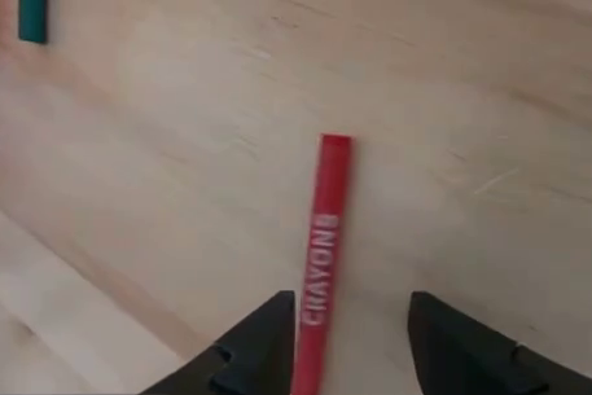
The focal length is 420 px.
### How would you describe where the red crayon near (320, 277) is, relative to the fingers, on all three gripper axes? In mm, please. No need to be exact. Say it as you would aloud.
Ten millimetres to the left; fourteen millimetres up; eleven millimetres back

